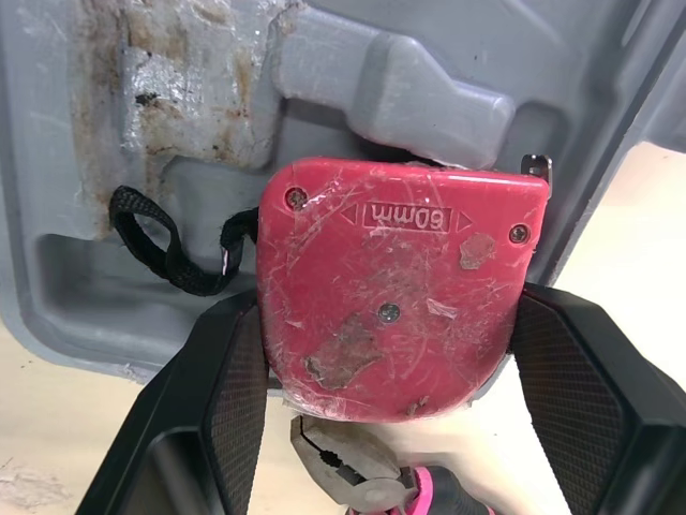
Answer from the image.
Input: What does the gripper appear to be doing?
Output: It appears to be picking up or putting down a red tape measure at a grey tool tray.
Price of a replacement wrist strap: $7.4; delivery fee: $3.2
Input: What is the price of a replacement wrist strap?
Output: The replacement wrist strap costs $7.4.
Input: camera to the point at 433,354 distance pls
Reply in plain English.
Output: Maybe 9 centimetres.
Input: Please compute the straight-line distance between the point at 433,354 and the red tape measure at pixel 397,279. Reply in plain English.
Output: Estimated: 2 centimetres.
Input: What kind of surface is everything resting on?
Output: A pale cream-coloured surface
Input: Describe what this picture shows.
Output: A black two-fingered gripper holds a scuffed red tape measure with a black wrist strap over a dirty grey moulded plastic tray, with pliers with pink and black handles lying nearby on a pale surface.
